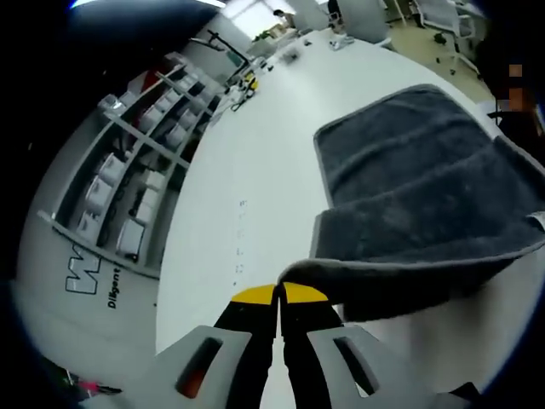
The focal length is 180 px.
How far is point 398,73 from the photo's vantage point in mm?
286

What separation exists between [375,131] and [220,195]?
46.5cm

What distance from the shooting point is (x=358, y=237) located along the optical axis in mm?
222

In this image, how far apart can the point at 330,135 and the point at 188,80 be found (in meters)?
4.041

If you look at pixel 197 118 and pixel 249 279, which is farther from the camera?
pixel 197 118

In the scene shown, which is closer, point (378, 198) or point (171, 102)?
point (378, 198)

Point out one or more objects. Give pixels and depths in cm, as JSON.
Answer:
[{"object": "white table", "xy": [230, 204], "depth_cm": 49.4}, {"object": "dark grey towel", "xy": [417, 196], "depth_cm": 18.6}]

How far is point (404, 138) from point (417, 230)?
15.7cm

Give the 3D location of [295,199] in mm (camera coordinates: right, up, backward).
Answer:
(39, 9, -345)

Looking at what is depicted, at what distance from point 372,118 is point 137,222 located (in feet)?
7.917

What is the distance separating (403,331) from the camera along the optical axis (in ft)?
0.441

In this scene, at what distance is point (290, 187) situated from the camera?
36.9cm

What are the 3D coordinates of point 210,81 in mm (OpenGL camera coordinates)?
(-1685, 3203, -3698)

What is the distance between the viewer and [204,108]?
3.018 metres

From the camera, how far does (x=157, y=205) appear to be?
1847mm

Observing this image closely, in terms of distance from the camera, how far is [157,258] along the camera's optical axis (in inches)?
77.44

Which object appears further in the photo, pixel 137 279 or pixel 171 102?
pixel 171 102

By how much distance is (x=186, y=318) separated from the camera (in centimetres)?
41.3
